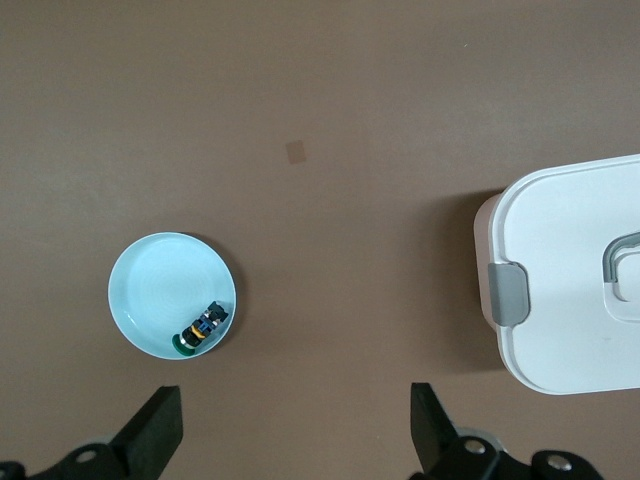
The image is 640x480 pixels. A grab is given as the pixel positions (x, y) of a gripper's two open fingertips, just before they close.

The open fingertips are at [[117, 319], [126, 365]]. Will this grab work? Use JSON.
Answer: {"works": false, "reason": "finger_hits_object"}

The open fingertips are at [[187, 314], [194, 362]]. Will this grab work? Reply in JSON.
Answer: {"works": true}

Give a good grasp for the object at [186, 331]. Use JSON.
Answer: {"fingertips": [[187, 318], [209, 355]]}

